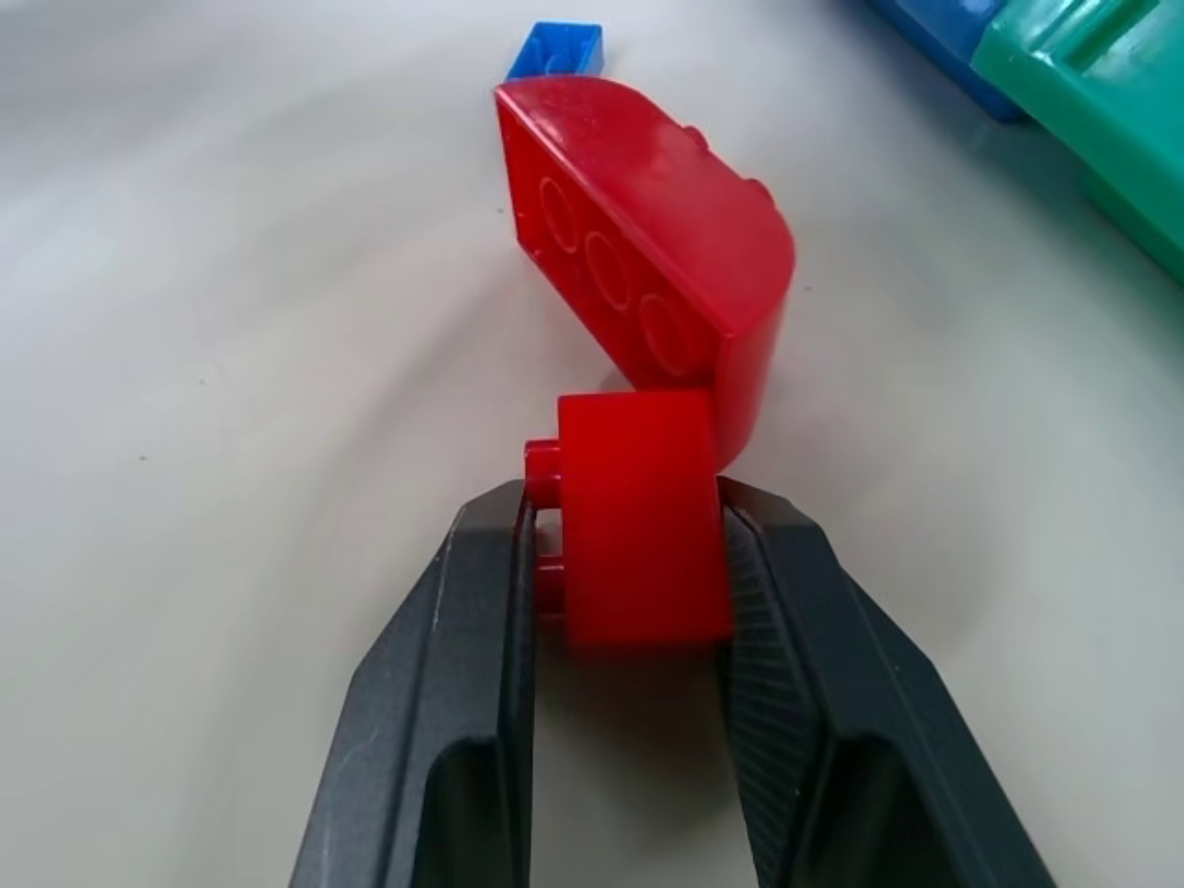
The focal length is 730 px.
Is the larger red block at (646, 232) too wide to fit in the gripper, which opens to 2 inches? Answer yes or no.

no

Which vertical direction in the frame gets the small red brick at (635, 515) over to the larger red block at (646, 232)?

up

